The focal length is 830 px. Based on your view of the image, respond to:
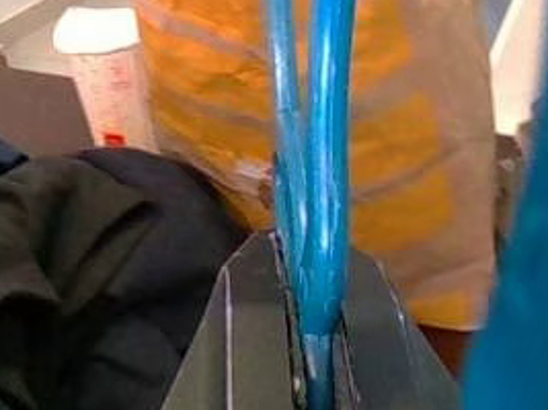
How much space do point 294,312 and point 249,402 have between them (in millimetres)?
14

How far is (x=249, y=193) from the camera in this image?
16.09 inches

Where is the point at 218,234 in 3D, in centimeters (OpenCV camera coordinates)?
(-2.6, 1.3, 38.2)

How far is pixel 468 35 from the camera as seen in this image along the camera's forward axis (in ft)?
1.284

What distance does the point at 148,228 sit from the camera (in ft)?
1.198

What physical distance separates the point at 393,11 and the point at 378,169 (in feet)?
0.241

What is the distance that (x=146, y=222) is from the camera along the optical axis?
0.368 metres

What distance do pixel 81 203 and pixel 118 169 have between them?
0.035 meters

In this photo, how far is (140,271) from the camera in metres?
0.349

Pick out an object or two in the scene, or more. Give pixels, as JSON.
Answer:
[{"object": "hanger", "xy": [317, 29]}]

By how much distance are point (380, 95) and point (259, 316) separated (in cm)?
29.3

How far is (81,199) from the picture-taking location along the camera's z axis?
0.373 metres

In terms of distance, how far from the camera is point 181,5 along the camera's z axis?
0.348 metres

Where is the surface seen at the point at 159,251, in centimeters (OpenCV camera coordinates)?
(-5.0, 2.0, 35.8)

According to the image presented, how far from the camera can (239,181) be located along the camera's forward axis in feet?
1.339
